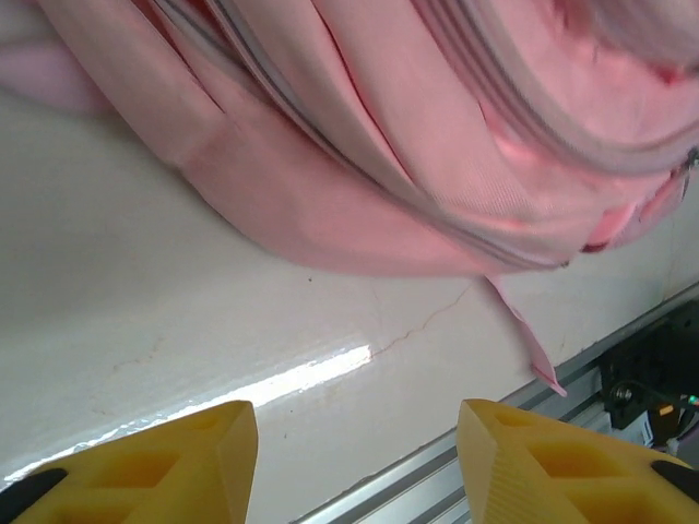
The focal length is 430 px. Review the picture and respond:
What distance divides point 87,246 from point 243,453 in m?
0.125

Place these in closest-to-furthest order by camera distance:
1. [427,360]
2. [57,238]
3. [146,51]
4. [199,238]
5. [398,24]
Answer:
1. [398,24]
2. [146,51]
3. [57,238]
4. [199,238]
5. [427,360]

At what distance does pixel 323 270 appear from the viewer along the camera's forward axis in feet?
0.720

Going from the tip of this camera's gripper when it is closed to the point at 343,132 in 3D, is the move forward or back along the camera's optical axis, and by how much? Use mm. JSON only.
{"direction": "forward", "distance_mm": 33}

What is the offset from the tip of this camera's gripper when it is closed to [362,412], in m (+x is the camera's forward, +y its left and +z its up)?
(0.145, -0.005, -0.049)

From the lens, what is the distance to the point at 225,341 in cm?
19.8

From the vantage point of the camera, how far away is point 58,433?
6.44 inches

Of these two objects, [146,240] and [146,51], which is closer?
[146,51]

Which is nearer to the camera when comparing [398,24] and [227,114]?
[398,24]

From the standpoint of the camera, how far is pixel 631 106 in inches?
5.74

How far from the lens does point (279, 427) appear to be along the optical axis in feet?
0.696

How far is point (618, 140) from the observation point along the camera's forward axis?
14.6 centimetres

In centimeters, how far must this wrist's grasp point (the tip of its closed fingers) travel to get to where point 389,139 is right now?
7.5

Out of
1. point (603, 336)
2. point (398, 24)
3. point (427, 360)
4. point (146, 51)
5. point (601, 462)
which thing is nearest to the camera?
point (601, 462)

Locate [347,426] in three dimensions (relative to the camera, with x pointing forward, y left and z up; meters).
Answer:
(0.233, 0.001, -0.090)

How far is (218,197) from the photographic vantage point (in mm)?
179

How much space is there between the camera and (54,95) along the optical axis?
0.161 metres

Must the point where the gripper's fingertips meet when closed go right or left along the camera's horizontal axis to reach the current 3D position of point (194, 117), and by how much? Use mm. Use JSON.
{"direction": "left", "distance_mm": 53}

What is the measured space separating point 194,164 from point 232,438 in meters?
0.119

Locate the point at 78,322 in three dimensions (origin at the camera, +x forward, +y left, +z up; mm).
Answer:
(167, 106, -24)

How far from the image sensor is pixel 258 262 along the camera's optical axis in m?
0.205

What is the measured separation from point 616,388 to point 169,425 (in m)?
0.404

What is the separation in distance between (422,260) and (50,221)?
15.4cm

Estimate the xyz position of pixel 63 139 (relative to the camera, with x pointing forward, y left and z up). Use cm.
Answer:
(16.3, 11.0, 4.7)

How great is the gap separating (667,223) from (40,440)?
0.535 meters

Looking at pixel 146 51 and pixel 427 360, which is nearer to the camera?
pixel 146 51

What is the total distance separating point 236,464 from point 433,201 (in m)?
0.091
